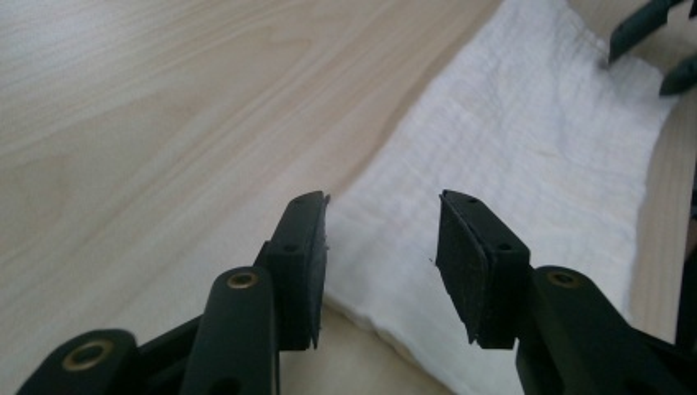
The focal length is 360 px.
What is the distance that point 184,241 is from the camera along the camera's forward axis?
0.135 m

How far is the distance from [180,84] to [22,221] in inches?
3.27

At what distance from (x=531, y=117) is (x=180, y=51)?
8.08 inches

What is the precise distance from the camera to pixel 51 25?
0.543ft

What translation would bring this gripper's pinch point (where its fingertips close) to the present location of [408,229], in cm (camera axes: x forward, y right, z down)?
(4.9, 1.7, 0.7)

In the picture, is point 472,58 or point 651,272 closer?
point 651,272

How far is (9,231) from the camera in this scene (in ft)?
0.401

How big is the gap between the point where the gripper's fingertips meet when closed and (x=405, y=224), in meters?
0.052

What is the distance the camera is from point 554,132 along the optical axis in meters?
0.221

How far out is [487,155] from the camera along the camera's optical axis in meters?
0.197

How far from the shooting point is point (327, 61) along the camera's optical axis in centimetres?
20.0

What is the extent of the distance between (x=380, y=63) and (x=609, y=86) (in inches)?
7.14

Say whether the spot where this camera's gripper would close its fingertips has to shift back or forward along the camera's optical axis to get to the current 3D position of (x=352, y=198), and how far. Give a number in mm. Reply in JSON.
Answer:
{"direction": "forward", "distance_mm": 49}

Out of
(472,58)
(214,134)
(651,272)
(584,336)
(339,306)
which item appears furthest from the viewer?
(472,58)

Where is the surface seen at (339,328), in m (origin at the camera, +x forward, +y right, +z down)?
(0.135, -0.004, 0.049)

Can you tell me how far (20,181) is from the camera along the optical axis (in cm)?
13.0

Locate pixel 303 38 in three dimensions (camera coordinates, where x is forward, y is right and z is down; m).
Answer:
(0.204, -0.026, -0.091)

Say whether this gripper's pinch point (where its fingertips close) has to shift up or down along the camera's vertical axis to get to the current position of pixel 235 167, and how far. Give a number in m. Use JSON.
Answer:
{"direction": "up", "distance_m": 0.021}

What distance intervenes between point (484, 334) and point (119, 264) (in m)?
0.121

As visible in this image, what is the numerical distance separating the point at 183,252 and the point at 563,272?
0.122m

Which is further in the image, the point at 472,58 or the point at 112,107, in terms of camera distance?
the point at 472,58

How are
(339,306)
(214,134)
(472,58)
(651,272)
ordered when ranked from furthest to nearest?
(472,58) > (651,272) > (214,134) > (339,306)

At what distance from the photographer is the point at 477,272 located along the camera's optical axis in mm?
76

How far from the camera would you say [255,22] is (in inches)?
7.90

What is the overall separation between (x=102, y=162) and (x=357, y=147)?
10.9 cm

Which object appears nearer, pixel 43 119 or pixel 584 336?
pixel 584 336

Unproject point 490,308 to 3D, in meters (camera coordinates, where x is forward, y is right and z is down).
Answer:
(0.075, 0.030, 0.023)
